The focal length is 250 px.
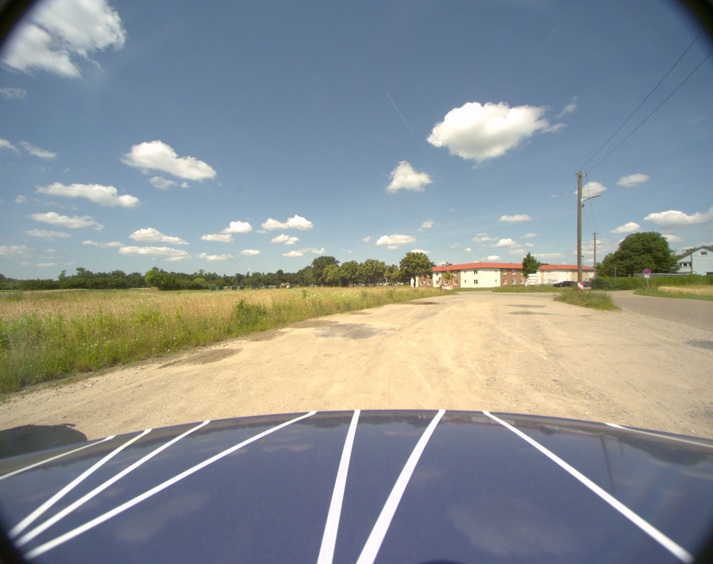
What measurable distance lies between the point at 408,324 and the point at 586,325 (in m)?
6.21

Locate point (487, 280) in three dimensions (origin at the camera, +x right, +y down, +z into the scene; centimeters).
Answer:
(3535, -114, 6841)

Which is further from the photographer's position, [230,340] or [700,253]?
[700,253]

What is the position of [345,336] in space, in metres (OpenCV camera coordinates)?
(-0.41, 1.74, 8.47)

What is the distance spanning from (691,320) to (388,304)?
1449 cm

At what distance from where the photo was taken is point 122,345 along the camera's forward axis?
5.95m

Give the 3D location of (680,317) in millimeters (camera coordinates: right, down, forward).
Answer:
(12362, 1242, 9590)

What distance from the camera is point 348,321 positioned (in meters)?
11.7

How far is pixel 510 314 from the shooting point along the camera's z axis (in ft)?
40.0

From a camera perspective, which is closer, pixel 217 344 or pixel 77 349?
pixel 77 349

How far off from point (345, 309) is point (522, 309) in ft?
33.0

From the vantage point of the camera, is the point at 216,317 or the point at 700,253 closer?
the point at 216,317

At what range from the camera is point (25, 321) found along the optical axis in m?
5.77

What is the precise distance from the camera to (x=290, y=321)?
10971 millimetres

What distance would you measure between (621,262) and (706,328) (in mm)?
94941

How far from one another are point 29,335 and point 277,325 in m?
6.33

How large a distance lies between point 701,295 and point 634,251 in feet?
261

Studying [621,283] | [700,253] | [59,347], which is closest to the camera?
[59,347]

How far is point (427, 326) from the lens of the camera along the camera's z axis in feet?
32.1

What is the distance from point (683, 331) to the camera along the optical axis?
744cm

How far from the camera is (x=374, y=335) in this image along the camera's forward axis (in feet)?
27.8

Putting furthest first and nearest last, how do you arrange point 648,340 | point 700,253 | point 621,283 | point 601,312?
point 700,253 > point 621,283 > point 601,312 > point 648,340

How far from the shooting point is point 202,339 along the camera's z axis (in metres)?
7.40
